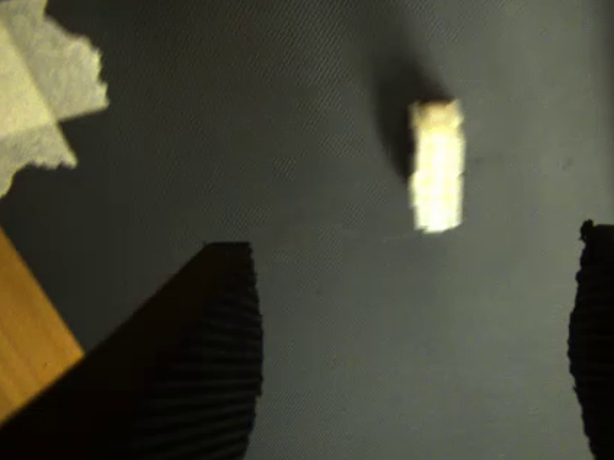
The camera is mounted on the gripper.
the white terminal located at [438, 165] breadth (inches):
0.6
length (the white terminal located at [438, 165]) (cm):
3.7
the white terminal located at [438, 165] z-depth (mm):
241
